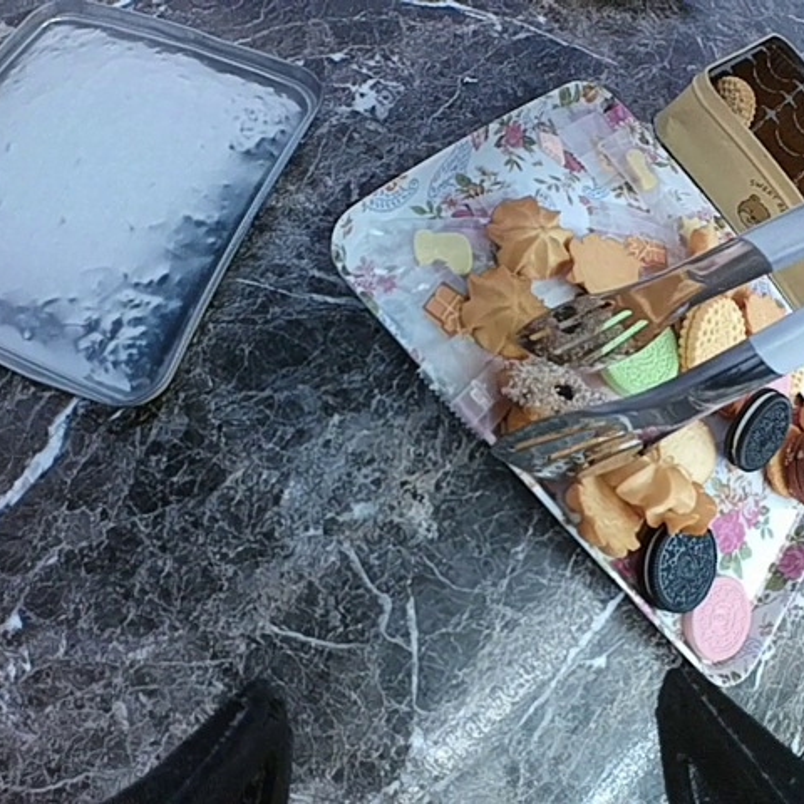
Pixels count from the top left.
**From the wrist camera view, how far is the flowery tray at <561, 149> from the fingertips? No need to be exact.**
roughly 28 centimetres

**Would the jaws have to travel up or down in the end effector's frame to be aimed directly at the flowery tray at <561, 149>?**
up

